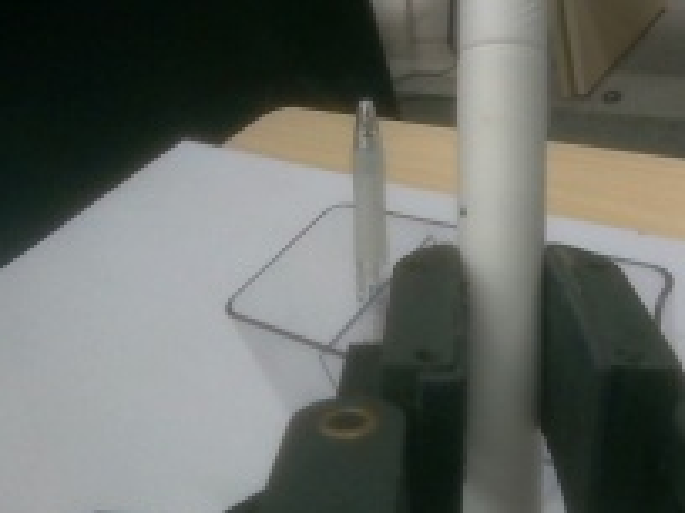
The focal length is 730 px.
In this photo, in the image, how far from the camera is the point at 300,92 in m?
1.430

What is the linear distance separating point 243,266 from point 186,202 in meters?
0.108

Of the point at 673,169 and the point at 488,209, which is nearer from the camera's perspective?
the point at 488,209

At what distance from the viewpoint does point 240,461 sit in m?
0.328

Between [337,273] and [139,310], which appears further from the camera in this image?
[139,310]

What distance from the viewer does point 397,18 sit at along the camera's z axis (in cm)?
255.7

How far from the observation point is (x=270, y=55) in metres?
1.369

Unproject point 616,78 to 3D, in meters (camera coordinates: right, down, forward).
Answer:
(0.726, -0.473, 1.858)

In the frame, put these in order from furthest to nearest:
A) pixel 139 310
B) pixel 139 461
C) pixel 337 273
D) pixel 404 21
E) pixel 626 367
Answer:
pixel 404 21
pixel 139 310
pixel 139 461
pixel 337 273
pixel 626 367

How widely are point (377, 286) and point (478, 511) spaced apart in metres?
0.176

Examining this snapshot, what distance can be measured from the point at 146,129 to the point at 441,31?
4.606 feet

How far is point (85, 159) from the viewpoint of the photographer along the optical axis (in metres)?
1.168

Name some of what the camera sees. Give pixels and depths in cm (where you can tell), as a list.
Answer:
- clear holder (303, 293)
- white pen (498, 239): 8.7 cm
- silver pen (367, 196): 25.6 cm

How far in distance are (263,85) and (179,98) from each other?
0.174 meters

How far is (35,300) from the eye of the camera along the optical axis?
1.614 ft

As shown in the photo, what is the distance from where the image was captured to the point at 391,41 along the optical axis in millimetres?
2419

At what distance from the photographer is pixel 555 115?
179.6 cm

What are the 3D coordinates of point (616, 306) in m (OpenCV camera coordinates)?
(0.031, 0.006, 0.080)
